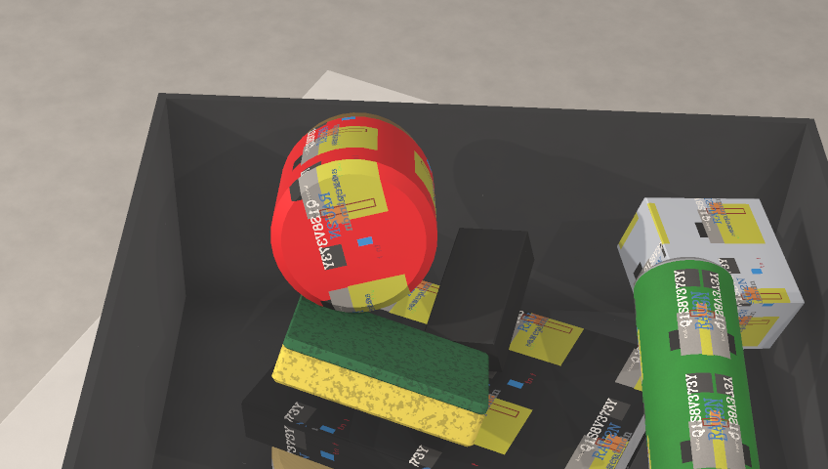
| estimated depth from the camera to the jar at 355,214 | 731 millimeters |
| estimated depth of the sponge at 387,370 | 709 millimeters |
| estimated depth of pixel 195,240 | 923 millimeters |
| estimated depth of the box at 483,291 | 797 millimeters |
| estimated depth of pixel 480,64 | 2527 millimeters |
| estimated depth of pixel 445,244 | 922 millimeters |
